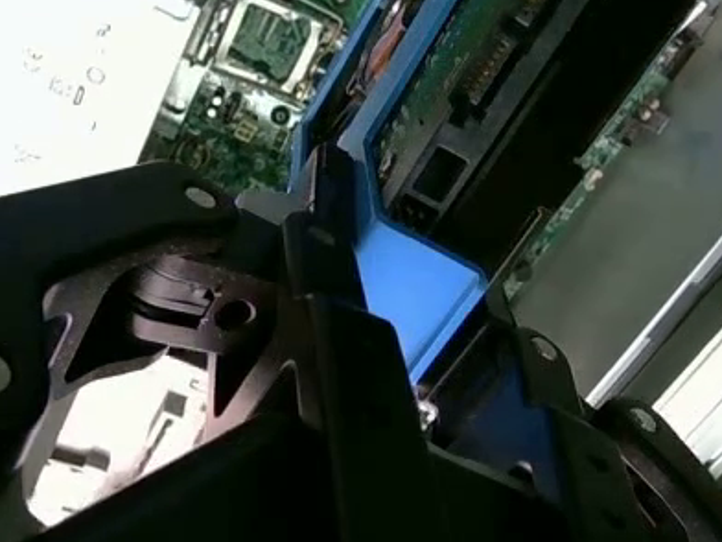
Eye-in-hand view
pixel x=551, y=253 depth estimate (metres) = 0.480
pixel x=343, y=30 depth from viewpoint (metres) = 0.403
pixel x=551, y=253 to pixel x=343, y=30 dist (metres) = 0.196
